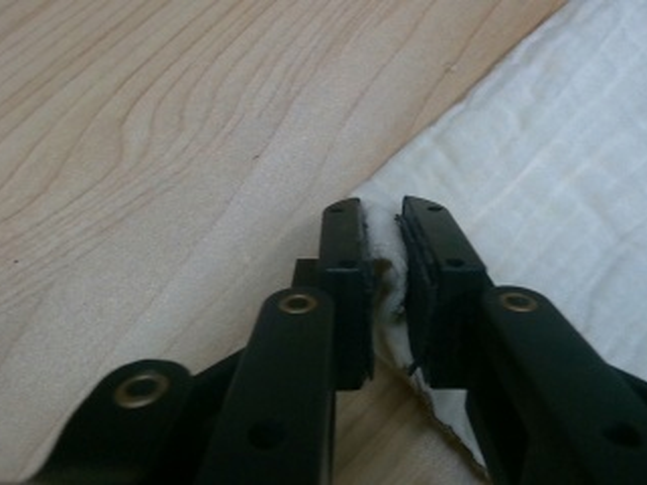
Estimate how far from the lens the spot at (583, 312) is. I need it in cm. 10.7 centimetres
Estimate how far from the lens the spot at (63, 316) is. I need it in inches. 4.3 inches
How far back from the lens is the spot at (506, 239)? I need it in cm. 10.0 centimetres
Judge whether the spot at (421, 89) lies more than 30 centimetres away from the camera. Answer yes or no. no
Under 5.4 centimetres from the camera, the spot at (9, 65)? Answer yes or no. no
